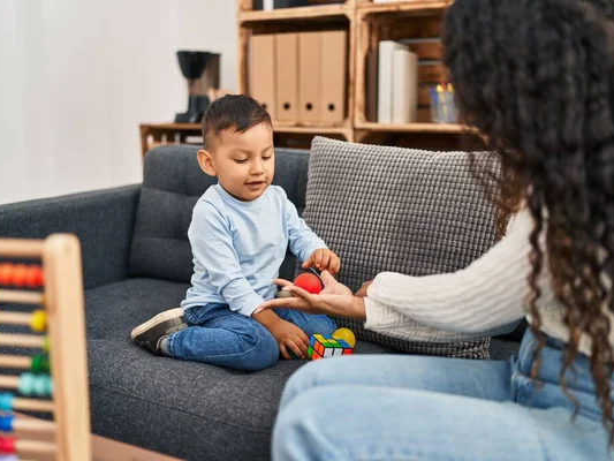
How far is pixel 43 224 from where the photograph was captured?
6.17ft

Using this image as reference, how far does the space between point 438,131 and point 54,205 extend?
1503 mm

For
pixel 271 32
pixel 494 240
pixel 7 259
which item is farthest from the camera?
pixel 271 32

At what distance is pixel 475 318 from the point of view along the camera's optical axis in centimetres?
99

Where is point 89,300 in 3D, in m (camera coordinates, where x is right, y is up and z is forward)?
(-0.60, -0.19, 1.85)

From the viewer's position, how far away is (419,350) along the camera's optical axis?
144cm

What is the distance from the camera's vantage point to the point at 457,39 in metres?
0.89

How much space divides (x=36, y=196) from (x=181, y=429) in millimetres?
2547

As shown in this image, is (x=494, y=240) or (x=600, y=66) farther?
(x=494, y=240)

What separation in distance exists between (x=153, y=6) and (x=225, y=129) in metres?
2.47

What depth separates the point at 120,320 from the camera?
5.51ft

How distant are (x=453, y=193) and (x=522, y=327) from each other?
0.38 meters

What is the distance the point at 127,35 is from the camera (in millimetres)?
3577

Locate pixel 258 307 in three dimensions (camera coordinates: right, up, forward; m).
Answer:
(-0.10, -0.16, 1.37)

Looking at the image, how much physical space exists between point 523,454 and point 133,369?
2.61 ft

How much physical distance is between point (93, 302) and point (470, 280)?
120 centimetres

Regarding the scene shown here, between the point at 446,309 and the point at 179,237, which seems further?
the point at 179,237

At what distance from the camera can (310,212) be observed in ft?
5.40

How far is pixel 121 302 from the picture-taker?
1820 millimetres

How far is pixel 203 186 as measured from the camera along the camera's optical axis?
1969 mm

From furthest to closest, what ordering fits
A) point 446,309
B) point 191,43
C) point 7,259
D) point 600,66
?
1. point 191,43
2. point 7,259
3. point 446,309
4. point 600,66

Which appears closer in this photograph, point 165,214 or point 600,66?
point 600,66

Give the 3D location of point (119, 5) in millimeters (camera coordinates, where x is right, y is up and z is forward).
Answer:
(-993, 1192, 3532)
